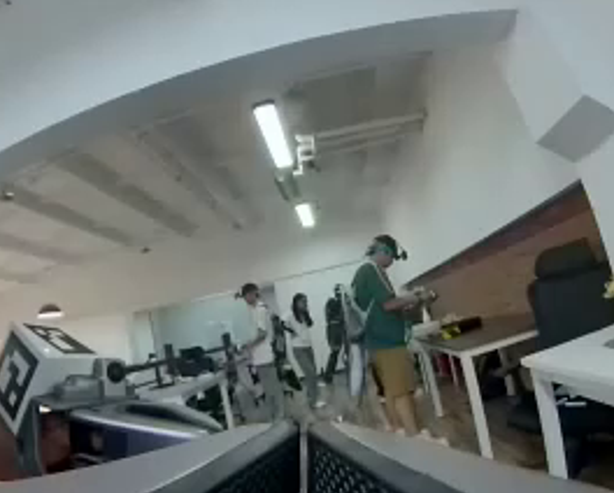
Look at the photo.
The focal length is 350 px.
true distance the spot at pixel x=66, y=380 to the spot at pixel x=147, y=66: 1.48 metres
the spot at pixel x=582, y=415 to the spot at pixel x=429, y=343 dist: 1.38 metres
depth of the spot at pixel x=429, y=343: 2.48 metres
farther from viewpoint the spot at pixel x=147, y=66 vs the spot at pixel x=408, y=87: The spot at pixel x=408, y=87
depth to the spot at pixel x=582, y=415: 1.12 metres
3D dist the spot at pixel x=315, y=280 to the spot at pixel x=222, y=373: 2.02 metres
farthest of the spot at pixel x=66, y=380 and the spot at pixel x=315, y=280: The spot at pixel x=315, y=280
camera-to-spot at pixel x=222, y=373 distance: 3.54 metres
